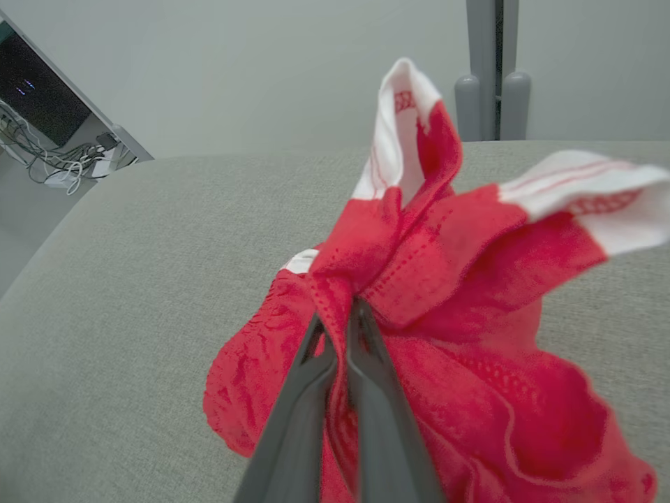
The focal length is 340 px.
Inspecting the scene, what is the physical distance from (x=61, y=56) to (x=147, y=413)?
1.046 meters

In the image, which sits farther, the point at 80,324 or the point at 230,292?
the point at 80,324

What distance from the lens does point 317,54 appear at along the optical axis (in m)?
0.630

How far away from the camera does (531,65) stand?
50.8 centimetres

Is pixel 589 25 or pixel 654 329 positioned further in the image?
pixel 589 25

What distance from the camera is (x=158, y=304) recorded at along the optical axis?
1.020ft

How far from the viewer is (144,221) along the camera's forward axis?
0.422 meters

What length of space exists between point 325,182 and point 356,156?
0.047 m

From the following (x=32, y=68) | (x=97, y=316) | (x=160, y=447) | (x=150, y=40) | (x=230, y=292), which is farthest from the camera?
(x=32, y=68)

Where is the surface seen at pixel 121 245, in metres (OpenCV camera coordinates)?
(-0.254, -0.007, 0.407)

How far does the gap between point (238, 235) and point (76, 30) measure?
2.755 ft

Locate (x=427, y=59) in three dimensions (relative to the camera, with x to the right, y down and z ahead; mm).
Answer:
(145, -301, 562)

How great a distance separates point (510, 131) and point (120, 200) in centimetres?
62.1

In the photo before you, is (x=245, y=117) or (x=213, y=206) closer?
(x=213, y=206)

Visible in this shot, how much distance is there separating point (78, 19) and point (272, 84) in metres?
0.474

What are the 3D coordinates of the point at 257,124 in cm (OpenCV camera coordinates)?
(-18.4, -29.6, 83.1)

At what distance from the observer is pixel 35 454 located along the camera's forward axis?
0.863 ft

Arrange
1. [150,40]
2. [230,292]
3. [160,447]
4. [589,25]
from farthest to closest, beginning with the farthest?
[150,40] → [589,25] → [230,292] → [160,447]

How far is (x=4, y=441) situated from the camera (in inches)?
11.35

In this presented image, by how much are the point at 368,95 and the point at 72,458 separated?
0.657 metres

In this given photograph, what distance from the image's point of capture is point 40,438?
27.1 centimetres

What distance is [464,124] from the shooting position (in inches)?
23.91

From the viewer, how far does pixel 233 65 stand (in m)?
0.719
